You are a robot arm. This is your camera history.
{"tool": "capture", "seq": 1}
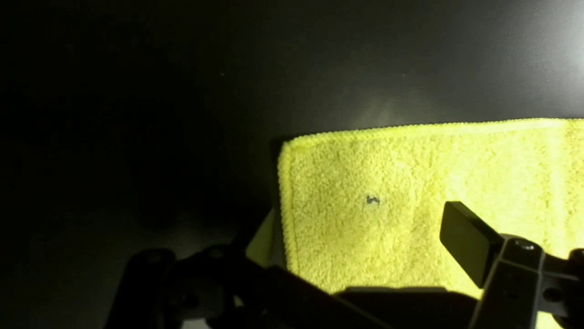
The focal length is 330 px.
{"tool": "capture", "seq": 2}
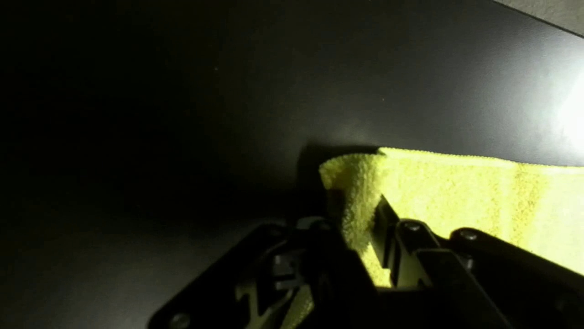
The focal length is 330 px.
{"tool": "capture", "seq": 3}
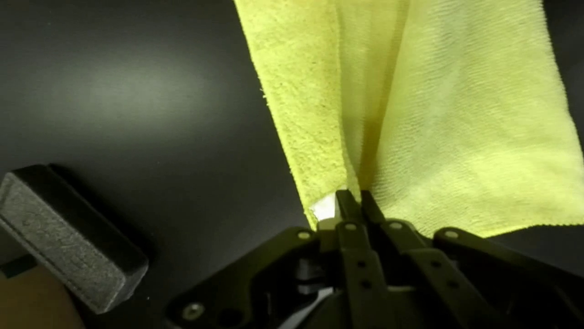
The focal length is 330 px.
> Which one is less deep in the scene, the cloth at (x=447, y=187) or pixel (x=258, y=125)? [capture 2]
Pixel (x=258, y=125)
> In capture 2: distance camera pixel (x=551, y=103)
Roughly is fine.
232 mm
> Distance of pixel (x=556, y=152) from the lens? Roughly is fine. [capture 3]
179 mm
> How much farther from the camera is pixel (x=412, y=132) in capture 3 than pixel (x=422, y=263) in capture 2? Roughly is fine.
72 mm
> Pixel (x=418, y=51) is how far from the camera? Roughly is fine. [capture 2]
183 mm
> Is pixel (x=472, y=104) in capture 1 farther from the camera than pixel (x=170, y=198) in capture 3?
No
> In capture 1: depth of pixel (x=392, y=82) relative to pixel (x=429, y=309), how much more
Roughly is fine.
76 mm
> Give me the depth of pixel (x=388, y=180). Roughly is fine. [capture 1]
170 mm
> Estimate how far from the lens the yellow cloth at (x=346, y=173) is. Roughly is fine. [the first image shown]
161 mm
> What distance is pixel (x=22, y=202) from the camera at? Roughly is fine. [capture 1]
125 mm
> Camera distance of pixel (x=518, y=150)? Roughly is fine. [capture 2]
226 mm
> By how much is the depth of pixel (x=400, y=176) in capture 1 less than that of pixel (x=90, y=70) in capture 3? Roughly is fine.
90 mm
